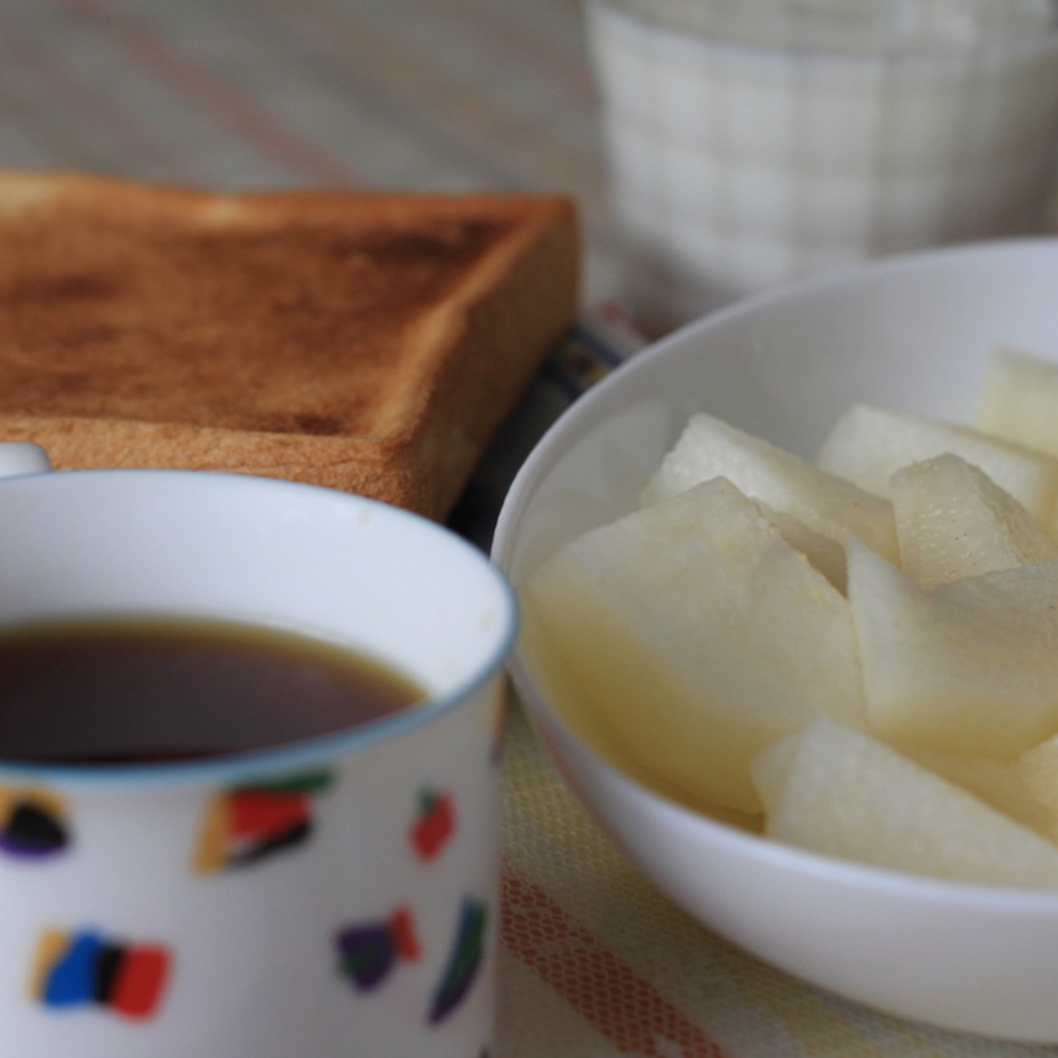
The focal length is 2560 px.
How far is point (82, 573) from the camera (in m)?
0.29
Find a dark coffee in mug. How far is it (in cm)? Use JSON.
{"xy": [118, 692], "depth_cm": 27.7}
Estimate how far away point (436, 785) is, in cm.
25.3
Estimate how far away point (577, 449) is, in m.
0.36
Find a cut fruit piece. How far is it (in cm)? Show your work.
Location: (697, 638)
Opposite edges: (563, 548), (860, 720)
Size in the image = sqrt((860 - 563)**2 + (720 - 548)**2) = 343 px
Physical size ~ 4.1 cm
Distance = focal length * physical size / size in the image = 2560 * 4.1 / 343 = 30.6 cm
